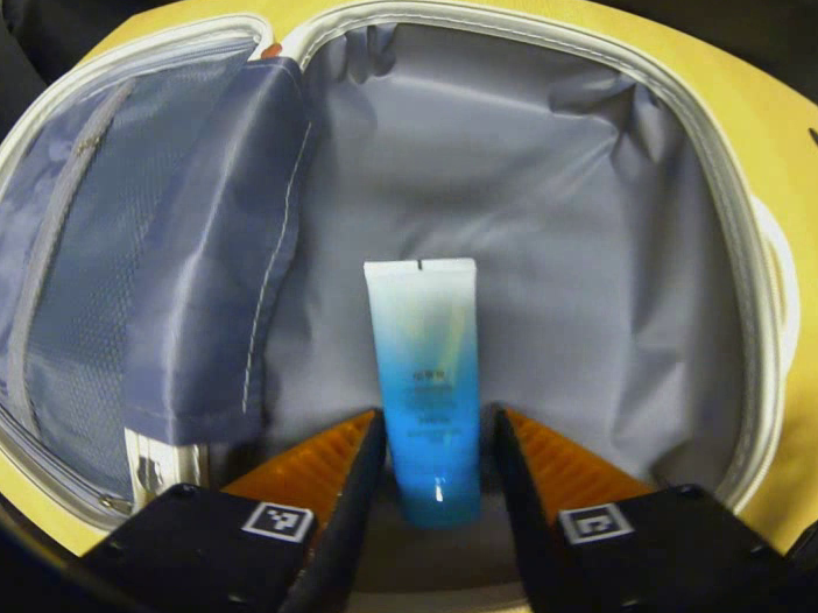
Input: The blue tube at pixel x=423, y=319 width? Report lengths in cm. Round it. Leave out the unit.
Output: 3
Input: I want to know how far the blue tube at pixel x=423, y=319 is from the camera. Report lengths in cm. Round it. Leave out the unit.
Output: 12
